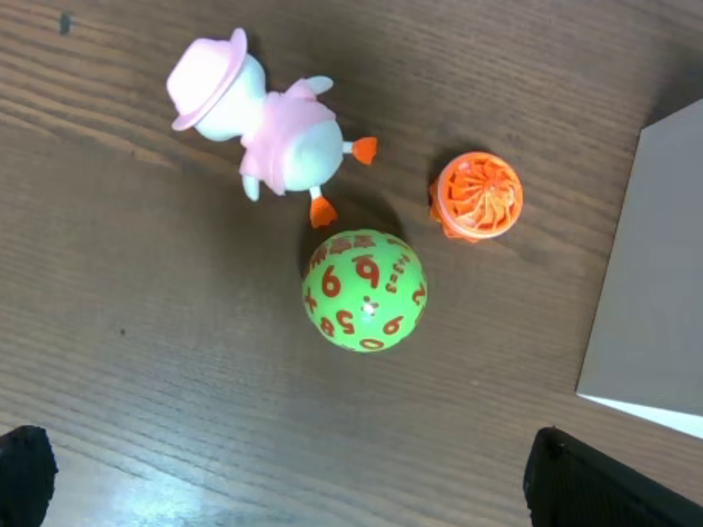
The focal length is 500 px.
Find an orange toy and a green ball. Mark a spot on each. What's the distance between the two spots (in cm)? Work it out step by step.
Orange toy: at (478, 194), depth: about 29.4 cm
Green ball: at (364, 290), depth: about 24.3 cm
Difference in the image plane: about 9.4 cm
Depth difference = 29.4 - 24.3 = 5.1 cm
Total distance = sqrt(difference in the image plane^2 + depth difference^2) = sqrt(9.4^2 + 5.1^2) = 10.7 cm
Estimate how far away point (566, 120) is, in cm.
33.4
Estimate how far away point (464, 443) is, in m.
0.30
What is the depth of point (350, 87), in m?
0.33
